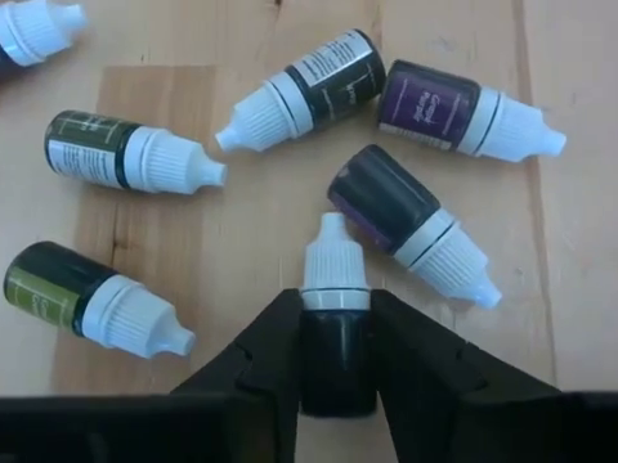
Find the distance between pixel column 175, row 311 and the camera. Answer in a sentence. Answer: I'd say 114 millimetres.
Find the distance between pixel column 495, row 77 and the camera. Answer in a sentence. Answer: I'd say 127 millimetres.
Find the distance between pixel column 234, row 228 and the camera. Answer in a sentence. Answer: I'd say 119 millimetres.
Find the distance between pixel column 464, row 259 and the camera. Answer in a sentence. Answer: I'd say 100 millimetres.
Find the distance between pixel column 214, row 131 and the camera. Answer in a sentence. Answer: I'd say 127 millimetres.
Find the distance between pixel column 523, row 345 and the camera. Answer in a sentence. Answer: I'd say 109 millimetres.
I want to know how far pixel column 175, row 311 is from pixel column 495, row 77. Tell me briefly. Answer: Around 115 millimetres.
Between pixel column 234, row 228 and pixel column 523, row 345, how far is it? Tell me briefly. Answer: ~83 millimetres
